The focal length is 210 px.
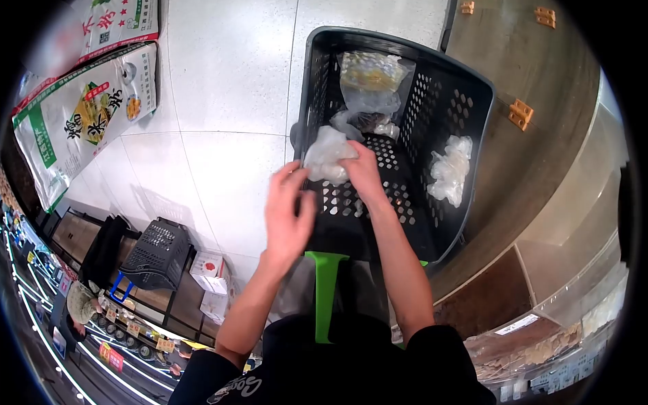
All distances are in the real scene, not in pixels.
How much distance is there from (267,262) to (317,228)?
0.724ft

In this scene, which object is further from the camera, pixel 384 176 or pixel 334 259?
pixel 384 176

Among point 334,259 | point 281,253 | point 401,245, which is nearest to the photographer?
point 281,253

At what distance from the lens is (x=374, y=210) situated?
37.3cm

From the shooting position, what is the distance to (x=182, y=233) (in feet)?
4.79

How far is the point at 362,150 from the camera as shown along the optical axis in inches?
15.22

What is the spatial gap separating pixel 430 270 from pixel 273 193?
1.501 ft

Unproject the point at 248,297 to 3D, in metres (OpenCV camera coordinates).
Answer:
(-0.121, 0.153, 0.301)

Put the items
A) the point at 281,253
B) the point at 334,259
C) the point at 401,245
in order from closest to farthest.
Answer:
the point at 281,253
the point at 401,245
the point at 334,259

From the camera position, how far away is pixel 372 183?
36.9 centimetres

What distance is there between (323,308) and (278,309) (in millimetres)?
135

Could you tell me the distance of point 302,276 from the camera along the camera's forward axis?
1.675ft

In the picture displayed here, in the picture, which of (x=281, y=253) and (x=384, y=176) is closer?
(x=281, y=253)

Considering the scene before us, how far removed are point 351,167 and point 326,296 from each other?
0.872ft

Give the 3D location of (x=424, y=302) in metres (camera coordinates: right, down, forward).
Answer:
(0.178, 0.170, 0.307)

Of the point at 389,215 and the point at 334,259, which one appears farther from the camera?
the point at 334,259

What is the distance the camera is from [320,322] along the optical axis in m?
0.38

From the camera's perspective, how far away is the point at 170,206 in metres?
1.32

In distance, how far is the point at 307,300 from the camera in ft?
1.54

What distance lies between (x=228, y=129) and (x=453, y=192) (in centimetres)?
96.5

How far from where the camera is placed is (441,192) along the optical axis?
1.359ft

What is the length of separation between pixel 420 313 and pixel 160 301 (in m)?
1.89

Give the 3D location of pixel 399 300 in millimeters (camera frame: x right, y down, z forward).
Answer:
(137, 172, 329)
